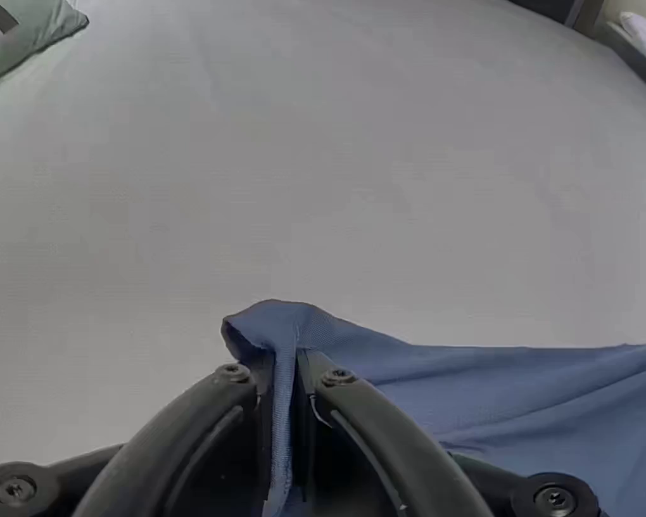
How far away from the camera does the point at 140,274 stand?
204 millimetres

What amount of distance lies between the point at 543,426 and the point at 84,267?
0.926 ft

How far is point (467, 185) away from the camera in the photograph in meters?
0.298

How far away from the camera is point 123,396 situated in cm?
16.6

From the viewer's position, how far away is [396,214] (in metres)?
0.266

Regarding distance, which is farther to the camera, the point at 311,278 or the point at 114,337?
the point at 311,278

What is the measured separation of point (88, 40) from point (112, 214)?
0.317 meters

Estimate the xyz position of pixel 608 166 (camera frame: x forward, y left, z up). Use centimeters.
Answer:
(38.0, -39.2, 10.5)

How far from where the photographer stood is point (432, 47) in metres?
0.456

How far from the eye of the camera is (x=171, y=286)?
0.204 m

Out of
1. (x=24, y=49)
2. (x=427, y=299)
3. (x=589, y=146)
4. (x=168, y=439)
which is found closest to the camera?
(x=168, y=439)

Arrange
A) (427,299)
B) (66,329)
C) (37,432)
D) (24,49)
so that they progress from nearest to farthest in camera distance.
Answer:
1. (37,432)
2. (66,329)
3. (427,299)
4. (24,49)

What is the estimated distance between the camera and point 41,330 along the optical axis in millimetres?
170

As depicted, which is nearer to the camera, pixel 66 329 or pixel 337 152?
pixel 66 329

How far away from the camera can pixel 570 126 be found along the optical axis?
1.356 ft

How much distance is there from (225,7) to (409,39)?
287 millimetres

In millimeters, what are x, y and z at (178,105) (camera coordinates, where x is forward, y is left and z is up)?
(292, 133, 139)

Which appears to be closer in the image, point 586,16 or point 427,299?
point 427,299

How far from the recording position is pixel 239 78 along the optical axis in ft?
1.080

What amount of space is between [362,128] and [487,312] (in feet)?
0.636

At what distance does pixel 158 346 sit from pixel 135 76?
0.941 ft

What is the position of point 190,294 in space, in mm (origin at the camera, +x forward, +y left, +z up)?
(205, 78, -23)

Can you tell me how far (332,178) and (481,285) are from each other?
0.138 meters
